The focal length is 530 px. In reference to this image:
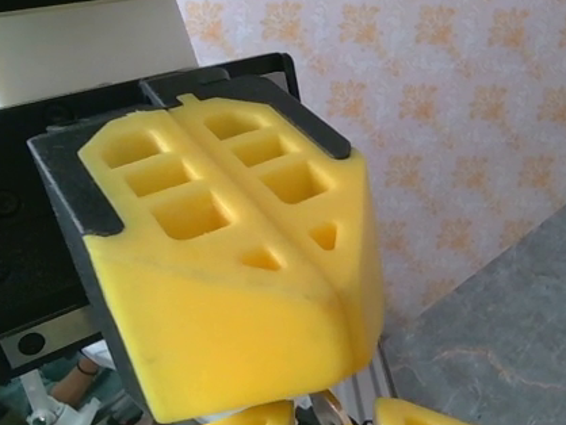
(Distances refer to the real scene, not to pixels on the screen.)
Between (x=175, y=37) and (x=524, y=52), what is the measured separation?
2.086 feet

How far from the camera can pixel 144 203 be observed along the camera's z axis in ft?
0.283

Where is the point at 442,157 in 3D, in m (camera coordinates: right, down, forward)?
(0.215, -0.074, 0.699)

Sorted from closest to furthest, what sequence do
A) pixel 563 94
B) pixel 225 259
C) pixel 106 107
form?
pixel 225 259
pixel 106 107
pixel 563 94

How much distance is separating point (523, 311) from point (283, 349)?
0.574 metres

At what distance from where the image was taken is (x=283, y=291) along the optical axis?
0.236 feet

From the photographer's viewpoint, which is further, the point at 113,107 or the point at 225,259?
the point at 113,107

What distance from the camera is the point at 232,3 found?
641 millimetres

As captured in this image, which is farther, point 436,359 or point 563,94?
point 563,94

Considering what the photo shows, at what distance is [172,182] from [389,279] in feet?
2.280

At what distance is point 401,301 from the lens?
0.772m

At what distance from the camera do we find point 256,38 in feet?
2.147

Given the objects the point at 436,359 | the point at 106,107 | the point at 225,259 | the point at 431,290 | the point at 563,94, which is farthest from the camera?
the point at 431,290

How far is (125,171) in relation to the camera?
93 mm

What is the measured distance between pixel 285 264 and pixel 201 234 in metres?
0.020

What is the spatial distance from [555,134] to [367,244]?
2.329 feet

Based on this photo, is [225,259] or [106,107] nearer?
[225,259]

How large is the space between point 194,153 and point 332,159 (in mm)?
25

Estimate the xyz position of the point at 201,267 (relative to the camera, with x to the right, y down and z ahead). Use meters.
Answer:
(-0.011, 0.008, 0.075)

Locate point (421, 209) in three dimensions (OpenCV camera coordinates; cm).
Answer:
(19.4, -0.5, 72.4)

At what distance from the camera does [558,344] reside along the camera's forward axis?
50.1 centimetres

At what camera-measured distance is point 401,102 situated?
676 mm

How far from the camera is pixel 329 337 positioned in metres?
0.072
